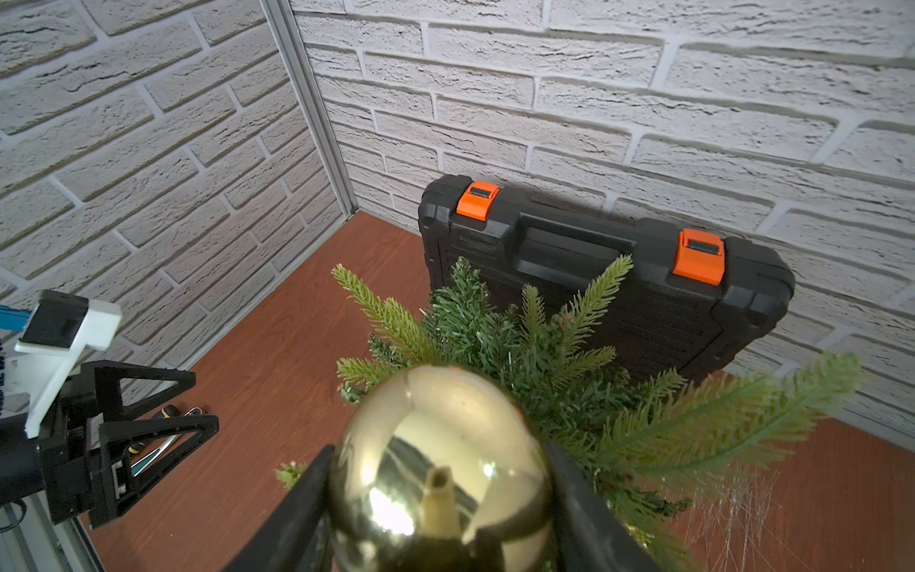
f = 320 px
Ignoring sideways offset, the small screwdriver at x=138, y=445 is ahead of the fingertips along the gripper's pointing direction by 12 centimeters.
In the photo, the small screwdriver at x=138, y=445 is found to the left of the gripper.
